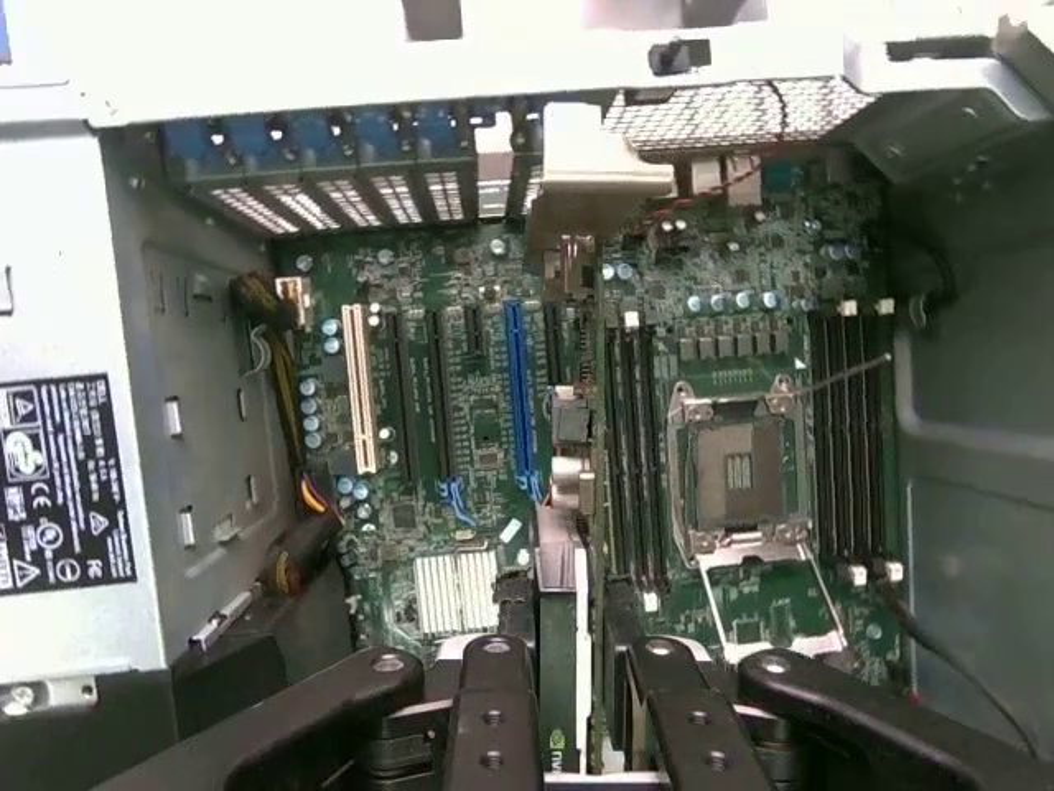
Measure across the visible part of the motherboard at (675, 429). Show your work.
Real size ≈ 31.8 cm
Endpoints: (306, 450), (891, 417)
Size in pixels = √((891 - 306)² + (450 - 417)²) = 586 px
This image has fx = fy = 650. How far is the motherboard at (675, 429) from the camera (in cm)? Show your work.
Distance from the camera = focal length · real size / size in pixels = 650 · 31.8 / 586 = 35.3 cm
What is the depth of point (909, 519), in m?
0.352
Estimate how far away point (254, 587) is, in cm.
27.1
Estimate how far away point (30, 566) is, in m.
0.194
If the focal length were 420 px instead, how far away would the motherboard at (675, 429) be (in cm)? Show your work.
Distance from the camera = focal length · real size / size in pixels = 420 · 31.8 / 586 = 22.8 cm
